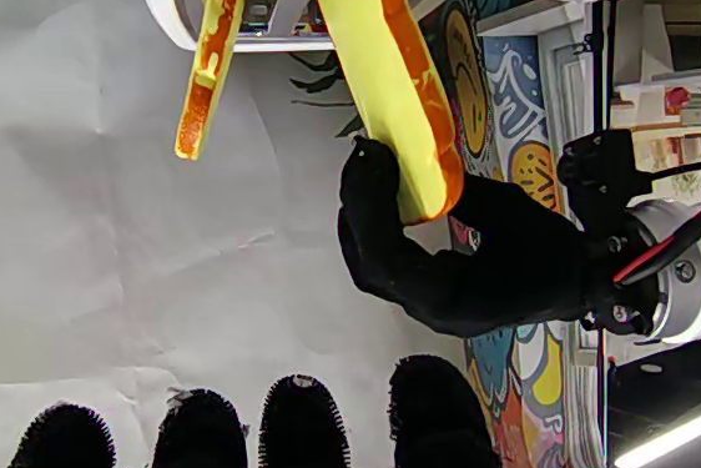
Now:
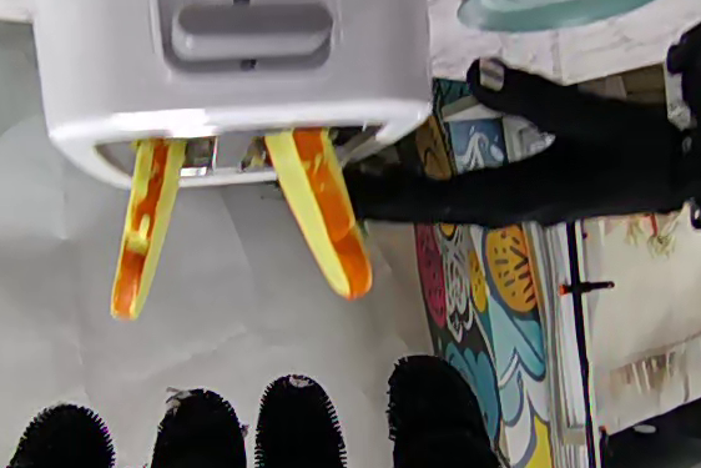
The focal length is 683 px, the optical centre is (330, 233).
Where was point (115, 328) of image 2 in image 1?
[150, 219]
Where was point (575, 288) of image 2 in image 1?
hidden
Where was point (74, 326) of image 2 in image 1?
[108, 217]
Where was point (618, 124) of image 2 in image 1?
moved
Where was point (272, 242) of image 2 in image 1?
[301, 148]
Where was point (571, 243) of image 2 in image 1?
hidden
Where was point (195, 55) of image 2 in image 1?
out of view
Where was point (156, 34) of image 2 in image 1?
out of view
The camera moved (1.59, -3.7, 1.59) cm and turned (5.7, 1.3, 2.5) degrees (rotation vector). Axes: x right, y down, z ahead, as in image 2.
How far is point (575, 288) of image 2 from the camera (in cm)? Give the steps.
In image 1: hidden, so can't triangulate
Depth ≈ 143.7 cm
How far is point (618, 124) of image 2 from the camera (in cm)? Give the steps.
In image 1: it moved, so can't triangulate
Depth ≈ 33.6 cm
